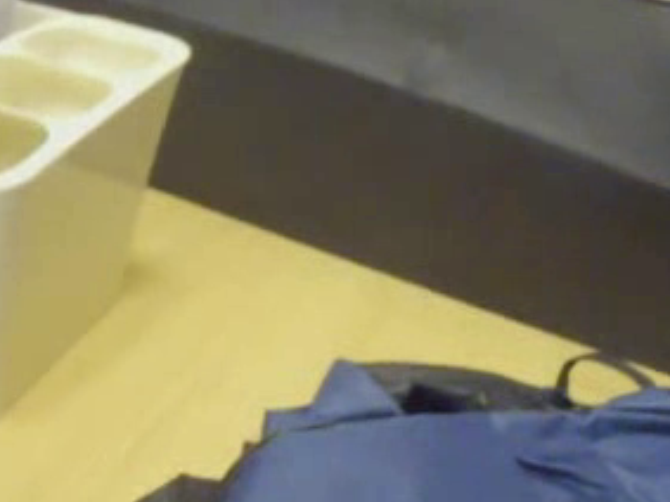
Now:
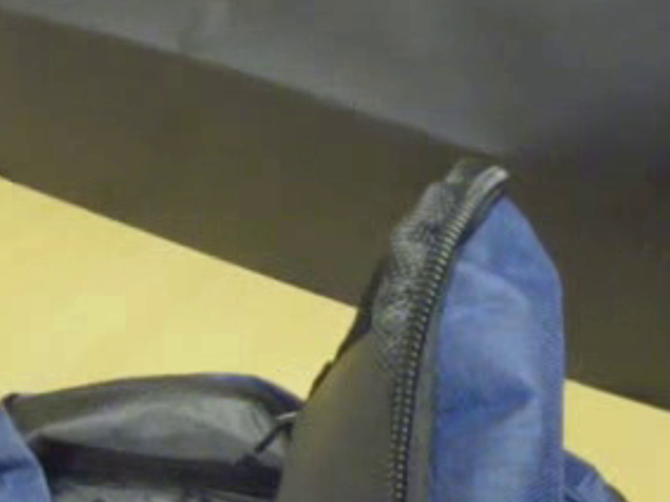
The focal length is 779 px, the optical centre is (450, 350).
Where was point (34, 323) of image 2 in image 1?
[275, 317]
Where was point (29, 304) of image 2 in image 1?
[255, 296]
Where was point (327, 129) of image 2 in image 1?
[528, 163]
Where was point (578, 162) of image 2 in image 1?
out of view
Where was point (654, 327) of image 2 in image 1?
out of view
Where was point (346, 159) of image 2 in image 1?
[541, 190]
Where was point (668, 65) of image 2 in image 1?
out of view
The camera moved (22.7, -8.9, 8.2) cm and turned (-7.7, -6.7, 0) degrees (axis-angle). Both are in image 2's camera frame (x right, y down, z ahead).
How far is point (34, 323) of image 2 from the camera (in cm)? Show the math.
Same point in image 1: (275, 317)
Lens distortion: too large to triangulate
Estimated depth ~ 49.8 cm
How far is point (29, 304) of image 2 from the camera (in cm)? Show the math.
Same point in image 1: (255, 296)
Lens distortion: too large to triangulate
Estimated depth ~ 51.2 cm
